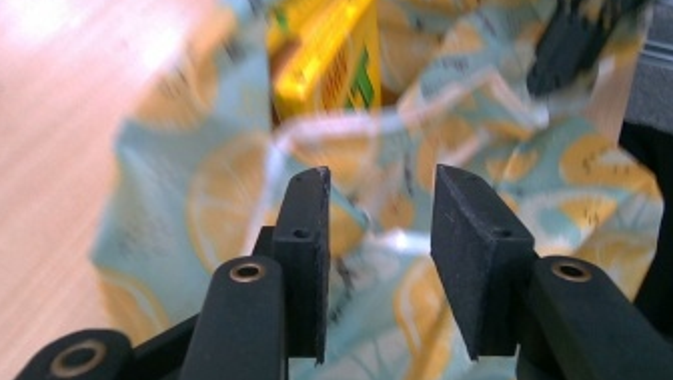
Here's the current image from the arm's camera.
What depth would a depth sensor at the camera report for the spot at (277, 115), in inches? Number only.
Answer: 6.0
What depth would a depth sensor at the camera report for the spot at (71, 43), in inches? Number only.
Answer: 13.6
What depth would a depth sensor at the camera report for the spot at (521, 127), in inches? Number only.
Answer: 8.0
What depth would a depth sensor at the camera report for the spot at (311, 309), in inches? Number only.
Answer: 3.1
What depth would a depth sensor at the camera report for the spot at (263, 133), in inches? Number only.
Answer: 5.9
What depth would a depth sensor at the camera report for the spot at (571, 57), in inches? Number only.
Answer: 7.3
